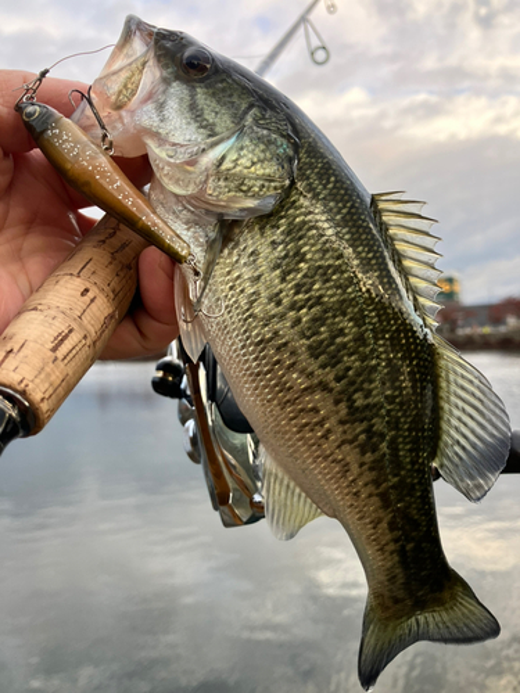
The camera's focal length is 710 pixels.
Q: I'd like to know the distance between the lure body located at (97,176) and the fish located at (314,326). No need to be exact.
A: 104 mm
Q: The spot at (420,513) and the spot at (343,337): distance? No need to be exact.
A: 92 mm
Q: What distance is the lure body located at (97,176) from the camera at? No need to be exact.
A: 263 mm
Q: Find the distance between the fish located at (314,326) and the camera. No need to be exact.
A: 293 mm
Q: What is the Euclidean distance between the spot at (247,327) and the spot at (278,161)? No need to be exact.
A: 72 mm
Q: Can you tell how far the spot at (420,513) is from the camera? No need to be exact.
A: 322 mm
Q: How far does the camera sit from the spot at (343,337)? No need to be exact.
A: 298 mm
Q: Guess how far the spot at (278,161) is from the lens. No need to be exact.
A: 299 mm
